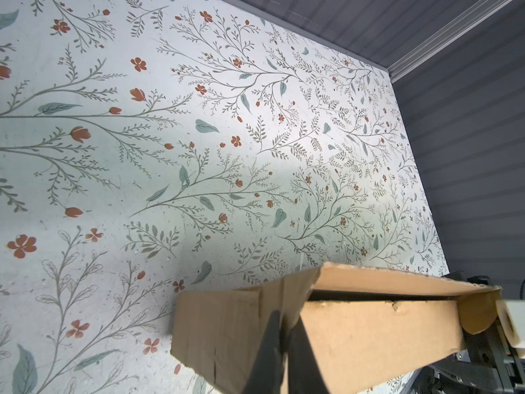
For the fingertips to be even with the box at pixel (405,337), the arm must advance 0.044 m.
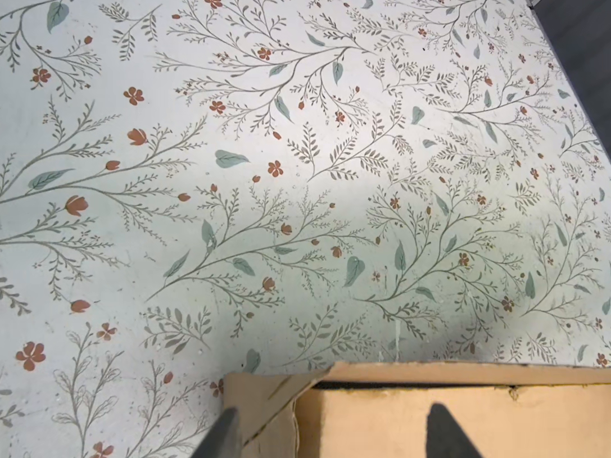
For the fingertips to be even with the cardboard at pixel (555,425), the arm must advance 0.075 m.
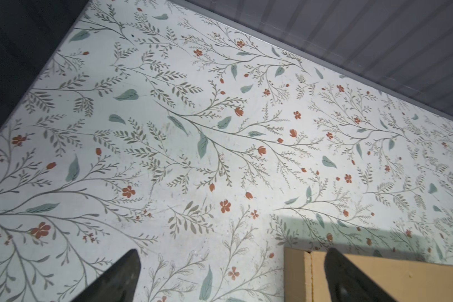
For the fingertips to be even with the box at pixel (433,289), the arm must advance 0.085 m.
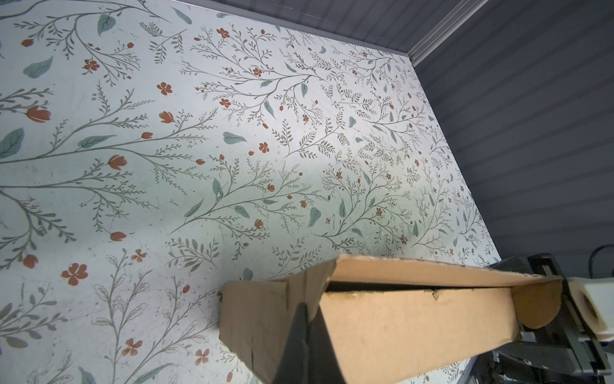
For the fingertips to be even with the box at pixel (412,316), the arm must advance 0.029 m.
